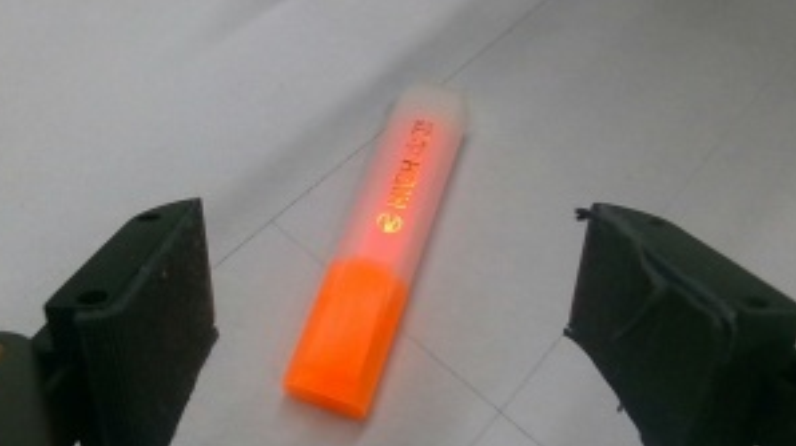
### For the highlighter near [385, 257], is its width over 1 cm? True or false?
true

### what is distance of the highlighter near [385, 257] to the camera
approx. 17 cm

